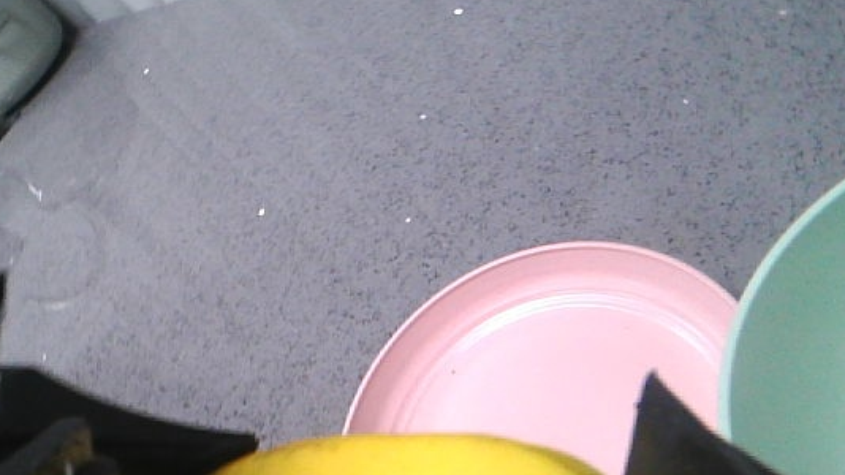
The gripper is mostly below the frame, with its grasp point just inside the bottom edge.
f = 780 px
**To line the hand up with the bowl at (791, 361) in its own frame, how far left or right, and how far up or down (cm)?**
13.1 centimeters to the right and 4.3 centimeters down

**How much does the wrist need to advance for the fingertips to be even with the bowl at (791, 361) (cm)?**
11.6 centimeters

